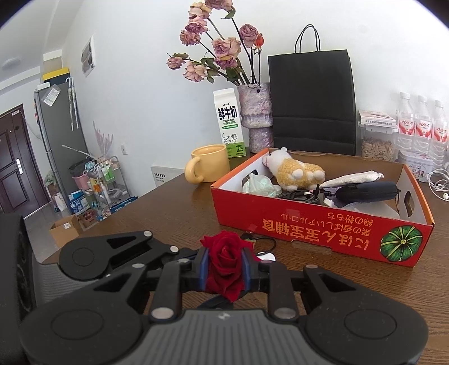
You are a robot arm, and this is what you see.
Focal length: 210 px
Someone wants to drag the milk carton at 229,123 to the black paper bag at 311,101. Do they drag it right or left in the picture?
Right
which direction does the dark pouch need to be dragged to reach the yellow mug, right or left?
Left
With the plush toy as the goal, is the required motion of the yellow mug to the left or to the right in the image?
Right
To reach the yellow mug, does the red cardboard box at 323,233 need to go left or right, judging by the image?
Left
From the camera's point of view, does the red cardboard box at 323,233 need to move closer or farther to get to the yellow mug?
Farther
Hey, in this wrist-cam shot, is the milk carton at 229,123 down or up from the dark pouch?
Up
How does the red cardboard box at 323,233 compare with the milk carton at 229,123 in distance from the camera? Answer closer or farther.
Closer
